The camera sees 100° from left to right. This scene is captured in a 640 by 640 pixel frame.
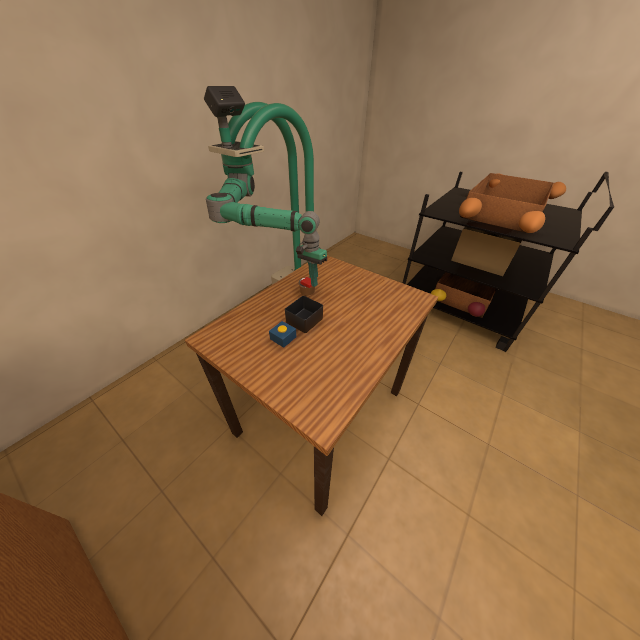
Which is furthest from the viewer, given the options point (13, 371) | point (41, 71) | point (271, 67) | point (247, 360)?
point (271, 67)

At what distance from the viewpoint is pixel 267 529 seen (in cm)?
132.6

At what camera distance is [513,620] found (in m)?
1.110

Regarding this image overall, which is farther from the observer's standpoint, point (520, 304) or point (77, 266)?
point (520, 304)

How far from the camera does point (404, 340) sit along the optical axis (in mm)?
1127

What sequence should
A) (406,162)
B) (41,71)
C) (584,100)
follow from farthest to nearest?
(406,162) > (584,100) > (41,71)

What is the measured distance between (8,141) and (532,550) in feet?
9.874

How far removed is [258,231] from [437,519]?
2.446 metres

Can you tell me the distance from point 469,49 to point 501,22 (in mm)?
238

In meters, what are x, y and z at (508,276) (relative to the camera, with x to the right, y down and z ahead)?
(1.478, -0.341, 2.097)

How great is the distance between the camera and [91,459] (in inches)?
61.45

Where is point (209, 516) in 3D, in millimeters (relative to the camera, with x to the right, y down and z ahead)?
(-563, 1001, 1363)

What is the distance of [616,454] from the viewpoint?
161.4cm

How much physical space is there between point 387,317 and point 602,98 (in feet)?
8.435

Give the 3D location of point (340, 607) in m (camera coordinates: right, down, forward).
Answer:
(0.087, 1.217, 1.132)

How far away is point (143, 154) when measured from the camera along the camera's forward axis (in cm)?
154.7

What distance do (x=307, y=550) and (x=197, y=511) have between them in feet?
1.943

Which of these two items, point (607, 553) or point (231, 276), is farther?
point (231, 276)

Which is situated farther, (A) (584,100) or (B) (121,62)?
(A) (584,100)

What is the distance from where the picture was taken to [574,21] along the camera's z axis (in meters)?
1.909

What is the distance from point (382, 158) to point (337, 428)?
332.8 cm

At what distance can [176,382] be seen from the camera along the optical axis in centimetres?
196.3

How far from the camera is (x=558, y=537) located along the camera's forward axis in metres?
1.315
